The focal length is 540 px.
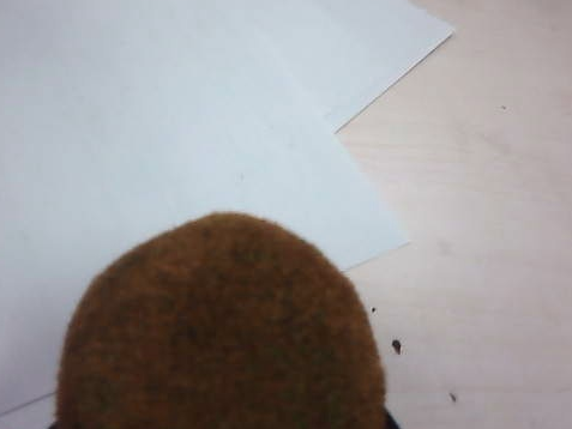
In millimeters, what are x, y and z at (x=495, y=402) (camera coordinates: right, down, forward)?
(71, 64, 190)

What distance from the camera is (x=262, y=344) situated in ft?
0.273

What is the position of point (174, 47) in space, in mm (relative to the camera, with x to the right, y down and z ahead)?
(-54, -81, 260)

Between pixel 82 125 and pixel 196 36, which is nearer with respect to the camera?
pixel 82 125

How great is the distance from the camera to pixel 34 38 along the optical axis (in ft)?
0.793

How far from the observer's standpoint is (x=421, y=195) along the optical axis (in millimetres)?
240

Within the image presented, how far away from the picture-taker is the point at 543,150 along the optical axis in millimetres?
279

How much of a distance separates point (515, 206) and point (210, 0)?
0.615 feet

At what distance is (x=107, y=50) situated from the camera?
24.8 centimetres

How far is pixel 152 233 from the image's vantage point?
0.197m

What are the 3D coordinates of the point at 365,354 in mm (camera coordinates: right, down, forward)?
(12, 22, 86)

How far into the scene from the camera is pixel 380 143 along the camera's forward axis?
254 millimetres

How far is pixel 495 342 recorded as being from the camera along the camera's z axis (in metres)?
0.205

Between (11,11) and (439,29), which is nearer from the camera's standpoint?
(11,11)

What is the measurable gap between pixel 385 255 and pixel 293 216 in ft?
0.129

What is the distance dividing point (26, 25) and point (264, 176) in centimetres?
13.2

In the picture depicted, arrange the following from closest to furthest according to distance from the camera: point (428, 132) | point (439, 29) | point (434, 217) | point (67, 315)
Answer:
point (67, 315), point (434, 217), point (428, 132), point (439, 29)

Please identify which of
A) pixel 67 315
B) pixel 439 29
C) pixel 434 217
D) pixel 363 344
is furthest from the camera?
pixel 439 29

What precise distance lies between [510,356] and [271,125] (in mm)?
134

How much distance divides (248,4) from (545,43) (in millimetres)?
191

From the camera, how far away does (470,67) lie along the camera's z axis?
0.309m

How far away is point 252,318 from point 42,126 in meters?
0.165

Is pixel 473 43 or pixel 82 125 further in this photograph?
pixel 473 43
